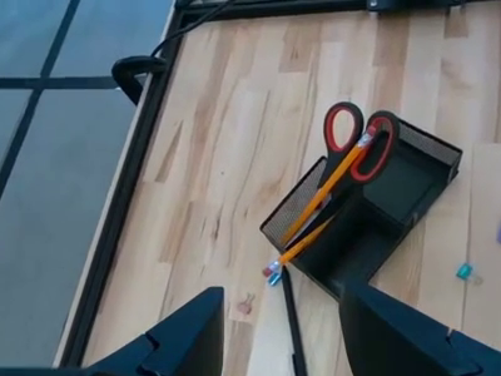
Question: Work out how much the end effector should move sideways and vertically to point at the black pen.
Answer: Right: 47 millimetres, down: 239 millimetres

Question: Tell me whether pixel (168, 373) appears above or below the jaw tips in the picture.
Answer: Below

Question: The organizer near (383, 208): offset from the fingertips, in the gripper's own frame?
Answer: Right: 148 millimetres, down: 85 millimetres, forward: 361 millimetres

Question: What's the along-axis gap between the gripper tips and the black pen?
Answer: Approx. 278 millimetres

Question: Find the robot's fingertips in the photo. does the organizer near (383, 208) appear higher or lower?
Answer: Higher

